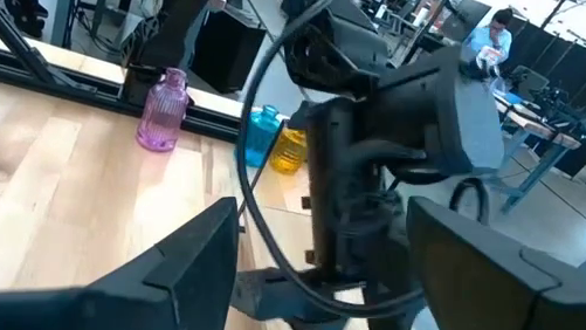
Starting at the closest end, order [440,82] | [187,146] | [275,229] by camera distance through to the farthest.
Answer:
1. [440,82]
2. [275,229]
3. [187,146]

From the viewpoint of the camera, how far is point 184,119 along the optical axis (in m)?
0.68

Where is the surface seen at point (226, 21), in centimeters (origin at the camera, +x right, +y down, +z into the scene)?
(-46.3, -99.2, 259.9)

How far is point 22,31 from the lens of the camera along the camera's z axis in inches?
78.26

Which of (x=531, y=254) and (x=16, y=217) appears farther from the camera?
(x=16, y=217)

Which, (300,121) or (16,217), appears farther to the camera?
(16,217)

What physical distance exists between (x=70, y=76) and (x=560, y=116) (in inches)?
140.71

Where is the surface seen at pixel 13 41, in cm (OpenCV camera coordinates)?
(-40.8, -18.0, 53.6)

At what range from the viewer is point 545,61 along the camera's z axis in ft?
13.18

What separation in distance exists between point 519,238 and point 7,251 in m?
3.35

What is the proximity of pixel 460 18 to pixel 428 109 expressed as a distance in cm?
390.3

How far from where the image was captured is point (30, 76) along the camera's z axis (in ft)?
1.89

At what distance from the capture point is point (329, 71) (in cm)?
26.5

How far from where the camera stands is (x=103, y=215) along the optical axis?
45.0 centimetres

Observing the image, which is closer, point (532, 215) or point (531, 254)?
point (531, 254)

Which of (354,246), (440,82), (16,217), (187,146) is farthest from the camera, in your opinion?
(187,146)

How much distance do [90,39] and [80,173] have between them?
237.6 cm

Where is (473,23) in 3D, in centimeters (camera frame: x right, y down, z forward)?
(167.4, -131.2, 353.5)

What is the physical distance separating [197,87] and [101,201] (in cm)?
231.4

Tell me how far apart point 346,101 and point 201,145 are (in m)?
0.44

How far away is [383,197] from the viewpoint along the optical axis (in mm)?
259

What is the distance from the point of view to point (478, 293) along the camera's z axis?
75 mm

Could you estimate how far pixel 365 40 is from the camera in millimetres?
285
